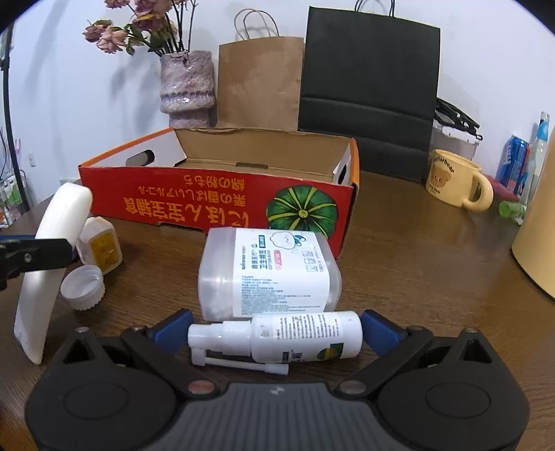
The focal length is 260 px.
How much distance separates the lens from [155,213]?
0.248m

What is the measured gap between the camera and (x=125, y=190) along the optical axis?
0.240m

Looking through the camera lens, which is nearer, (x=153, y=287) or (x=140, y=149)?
(x=153, y=287)

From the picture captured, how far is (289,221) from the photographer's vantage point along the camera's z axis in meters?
0.214

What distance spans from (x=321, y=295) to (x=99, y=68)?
39.91 inches

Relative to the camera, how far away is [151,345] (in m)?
0.073

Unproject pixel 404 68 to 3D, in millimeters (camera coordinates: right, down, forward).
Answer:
(225, -324, 333)

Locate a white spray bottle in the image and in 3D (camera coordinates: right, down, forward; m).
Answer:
(288, 335), at (0.005, 0.045, 0.130)

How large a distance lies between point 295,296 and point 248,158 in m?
0.342

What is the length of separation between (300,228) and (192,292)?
0.102 meters

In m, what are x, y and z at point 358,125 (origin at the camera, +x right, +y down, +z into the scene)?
(0.148, -0.230, 0.421)

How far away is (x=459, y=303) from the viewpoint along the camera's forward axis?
0.183 metres

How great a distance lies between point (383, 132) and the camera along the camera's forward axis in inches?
16.25

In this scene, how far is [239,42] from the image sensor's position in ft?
1.422

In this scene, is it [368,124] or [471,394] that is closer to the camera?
[471,394]

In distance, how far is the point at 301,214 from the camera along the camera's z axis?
20.7cm

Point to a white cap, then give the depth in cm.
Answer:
[83,286], 15.8 cm

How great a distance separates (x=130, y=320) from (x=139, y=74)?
0.778m

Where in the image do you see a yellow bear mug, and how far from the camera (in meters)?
(458, 180), 0.338 meters

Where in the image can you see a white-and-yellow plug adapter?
[101, 248]

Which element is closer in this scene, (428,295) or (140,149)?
(428,295)
